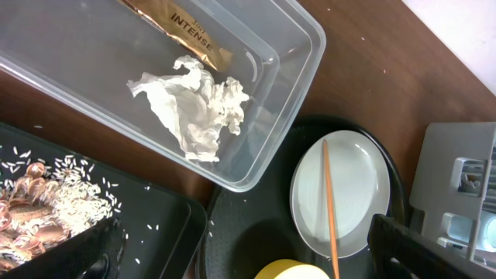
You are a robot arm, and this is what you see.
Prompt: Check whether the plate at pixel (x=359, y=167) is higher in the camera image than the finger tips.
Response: Yes

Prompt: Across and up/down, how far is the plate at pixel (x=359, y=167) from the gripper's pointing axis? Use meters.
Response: Right by 0.178 m and down by 0.146 m

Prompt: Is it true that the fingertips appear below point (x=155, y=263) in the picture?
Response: No

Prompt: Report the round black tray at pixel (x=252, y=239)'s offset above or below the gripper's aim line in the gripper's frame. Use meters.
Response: Down by 0.190 m

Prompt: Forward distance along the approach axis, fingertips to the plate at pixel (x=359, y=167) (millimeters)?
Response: 274 mm

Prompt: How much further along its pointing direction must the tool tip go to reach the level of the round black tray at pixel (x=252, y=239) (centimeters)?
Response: 16.9 cm

